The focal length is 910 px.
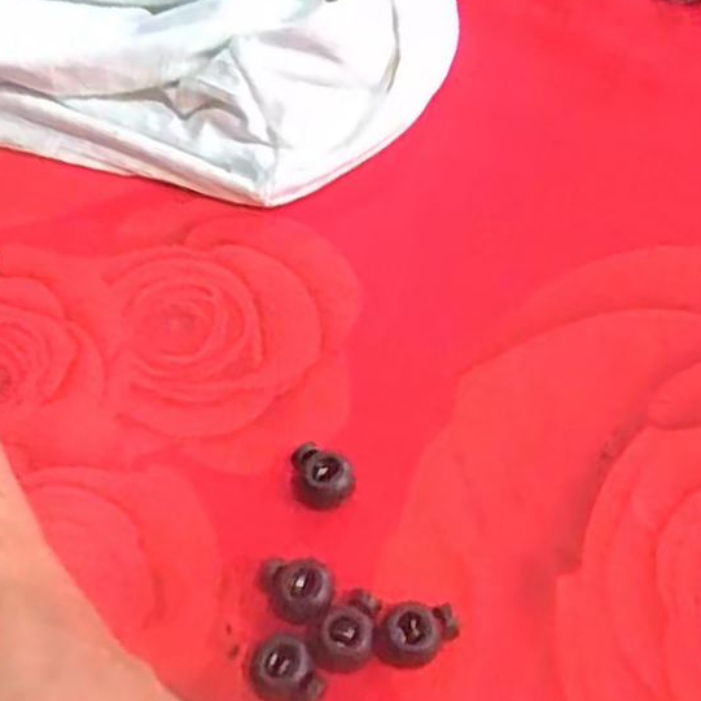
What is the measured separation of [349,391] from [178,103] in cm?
12.6

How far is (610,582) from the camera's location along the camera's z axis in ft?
0.798

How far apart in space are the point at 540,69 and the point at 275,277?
146 mm

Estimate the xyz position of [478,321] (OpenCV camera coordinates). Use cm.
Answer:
(4.2, -0.9, 29.3)

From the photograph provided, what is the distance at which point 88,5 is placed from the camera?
13.80 inches

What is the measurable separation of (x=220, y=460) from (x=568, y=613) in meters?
0.107

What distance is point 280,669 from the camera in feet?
0.755

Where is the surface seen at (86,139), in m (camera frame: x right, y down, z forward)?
(-0.095, -0.077, 0.334)

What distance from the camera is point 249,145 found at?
0.321m

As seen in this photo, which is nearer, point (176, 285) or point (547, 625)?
point (547, 625)

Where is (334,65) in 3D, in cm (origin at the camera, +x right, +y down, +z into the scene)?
(-0.6, -10.2, 31.8)

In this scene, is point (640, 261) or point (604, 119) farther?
point (604, 119)

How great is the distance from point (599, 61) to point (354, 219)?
13.0 cm

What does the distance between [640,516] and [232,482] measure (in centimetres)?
11.7

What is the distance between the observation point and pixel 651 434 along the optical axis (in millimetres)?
265

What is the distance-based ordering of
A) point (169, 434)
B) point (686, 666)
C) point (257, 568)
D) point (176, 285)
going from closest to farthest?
point (686, 666) < point (257, 568) < point (169, 434) < point (176, 285)

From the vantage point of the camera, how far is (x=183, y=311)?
30.3cm

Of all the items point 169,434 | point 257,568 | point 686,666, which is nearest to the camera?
point 686,666

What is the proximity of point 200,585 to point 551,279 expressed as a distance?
0.474 feet

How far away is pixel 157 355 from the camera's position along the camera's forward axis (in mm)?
293

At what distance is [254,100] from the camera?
31.3 cm

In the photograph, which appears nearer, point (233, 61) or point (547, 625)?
point (547, 625)

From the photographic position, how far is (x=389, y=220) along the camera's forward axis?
322mm
